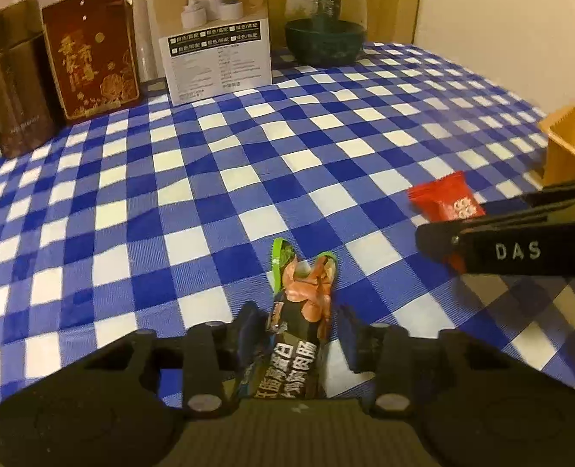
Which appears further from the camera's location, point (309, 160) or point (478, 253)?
point (309, 160)

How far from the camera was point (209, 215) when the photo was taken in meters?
0.223

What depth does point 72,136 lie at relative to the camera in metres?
0.318

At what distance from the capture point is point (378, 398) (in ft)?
0.201

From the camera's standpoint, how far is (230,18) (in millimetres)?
305

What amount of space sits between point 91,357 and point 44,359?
12.0 centimetres

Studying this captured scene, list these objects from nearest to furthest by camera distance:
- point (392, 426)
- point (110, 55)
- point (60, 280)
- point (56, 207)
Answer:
point (392, 426) → point (60, 280) → point (56, 207) → point (110, 55)

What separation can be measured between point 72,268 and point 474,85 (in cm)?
58.9

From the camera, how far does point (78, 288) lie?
0.176 m

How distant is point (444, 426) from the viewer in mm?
48

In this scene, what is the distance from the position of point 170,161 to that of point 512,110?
474 mm

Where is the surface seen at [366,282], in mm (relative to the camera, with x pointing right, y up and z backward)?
(46, -29, -183)

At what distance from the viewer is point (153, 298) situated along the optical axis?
0.175m

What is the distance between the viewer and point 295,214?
0.734 feet

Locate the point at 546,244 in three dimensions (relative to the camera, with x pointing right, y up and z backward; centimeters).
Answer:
(8.8, -0.4, -8.3)

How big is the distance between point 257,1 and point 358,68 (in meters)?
0.201

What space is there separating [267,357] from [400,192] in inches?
6.61

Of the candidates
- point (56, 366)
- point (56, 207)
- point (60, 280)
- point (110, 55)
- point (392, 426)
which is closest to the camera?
point (392, 426)

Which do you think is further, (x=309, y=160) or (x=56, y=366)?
(x=309, y=160)

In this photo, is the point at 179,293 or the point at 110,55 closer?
the point at 179,293

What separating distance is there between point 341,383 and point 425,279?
0.275ft

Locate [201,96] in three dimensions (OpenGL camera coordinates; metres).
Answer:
(-0.108, 0.170, -0.364)

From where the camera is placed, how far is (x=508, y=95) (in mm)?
416
